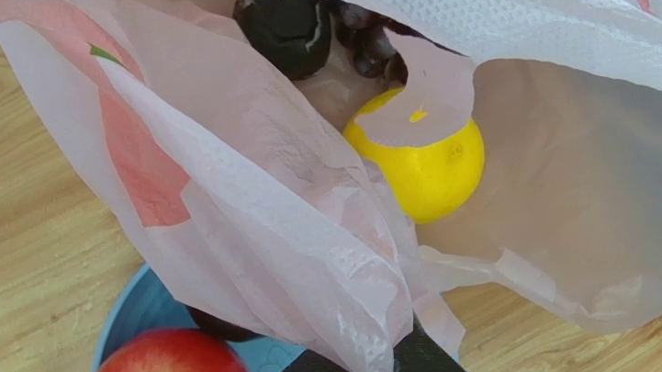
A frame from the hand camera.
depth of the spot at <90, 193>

Roughly 0.341m.

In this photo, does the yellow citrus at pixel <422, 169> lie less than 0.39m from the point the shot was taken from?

Yes

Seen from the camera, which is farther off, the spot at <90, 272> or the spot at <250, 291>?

The spot at <90, 272>, it's more distant.

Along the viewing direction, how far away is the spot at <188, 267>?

Maybe 0.121m.

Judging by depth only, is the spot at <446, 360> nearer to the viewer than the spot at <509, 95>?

Yes

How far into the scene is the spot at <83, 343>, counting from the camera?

The depth is 0.332m.

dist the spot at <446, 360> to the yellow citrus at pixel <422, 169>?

0.202m or so.

